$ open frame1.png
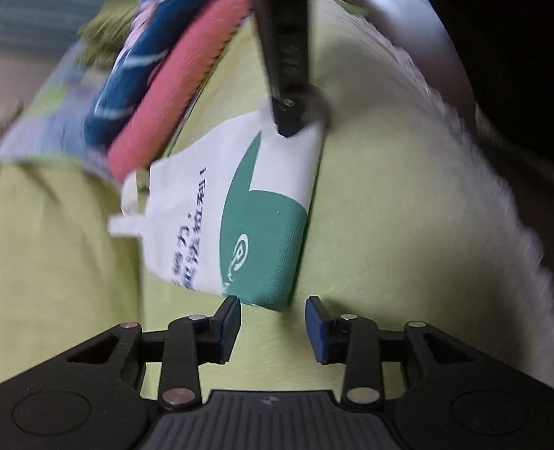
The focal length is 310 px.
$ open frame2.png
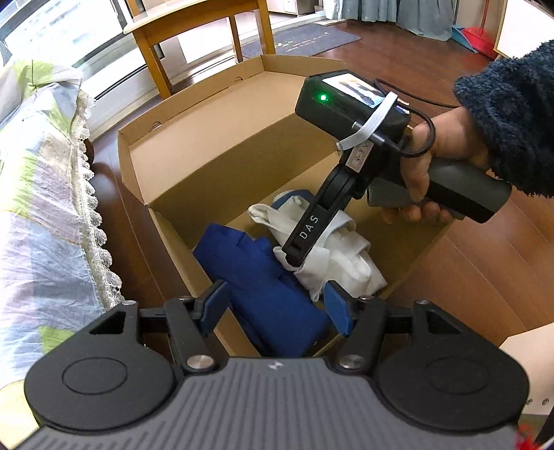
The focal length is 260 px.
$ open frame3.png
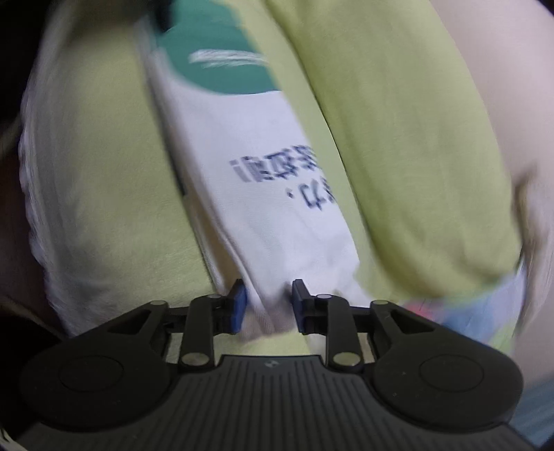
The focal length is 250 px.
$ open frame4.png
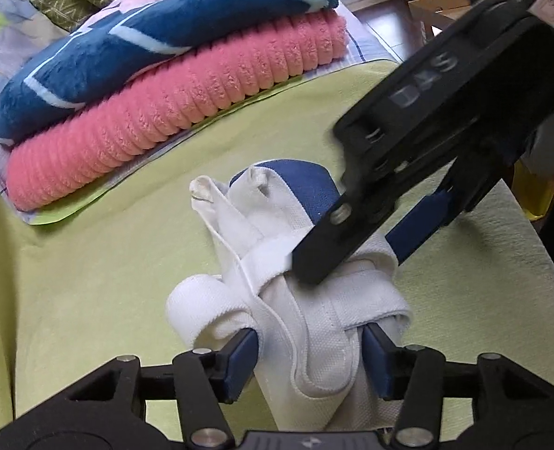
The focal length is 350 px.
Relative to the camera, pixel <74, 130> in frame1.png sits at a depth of 24 in.
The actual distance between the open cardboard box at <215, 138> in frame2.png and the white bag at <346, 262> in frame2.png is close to 10 in.
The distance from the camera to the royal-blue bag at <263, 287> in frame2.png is 11 in.
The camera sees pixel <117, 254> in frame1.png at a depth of 22 in.
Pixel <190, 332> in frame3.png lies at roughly 3 in from the camera.
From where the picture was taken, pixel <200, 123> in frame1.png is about 19 in away.
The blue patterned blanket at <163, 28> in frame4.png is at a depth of 12 in.
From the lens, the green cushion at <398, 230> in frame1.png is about 7 in away.
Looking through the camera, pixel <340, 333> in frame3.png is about 3 in away.
